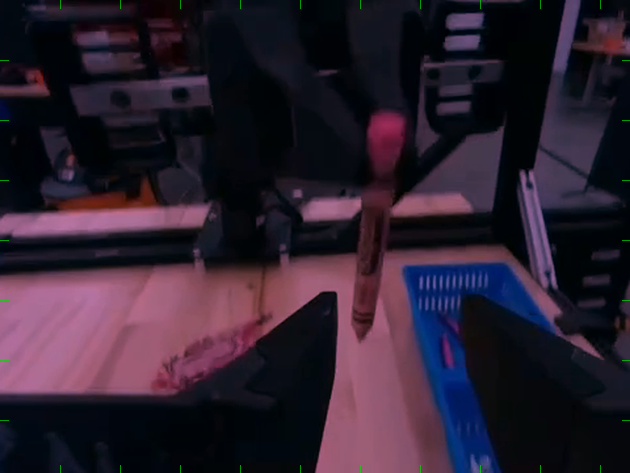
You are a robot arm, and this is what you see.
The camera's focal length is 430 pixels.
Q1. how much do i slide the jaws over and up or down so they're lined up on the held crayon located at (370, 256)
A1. Go 0.008 m left and 0.003 m up.

